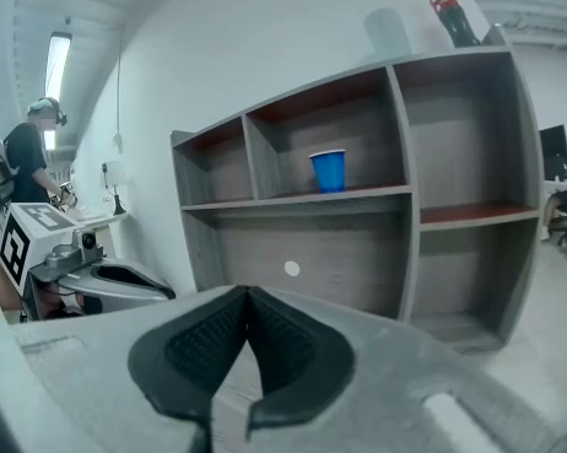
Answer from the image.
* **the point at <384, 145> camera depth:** 0.379 m
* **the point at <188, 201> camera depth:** 0.565 m
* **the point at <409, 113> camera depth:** 0.331 m
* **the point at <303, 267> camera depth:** 0.553 m
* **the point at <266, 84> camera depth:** 0.449 m
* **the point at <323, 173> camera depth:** 0.350 m
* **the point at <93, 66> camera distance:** 0.962 m
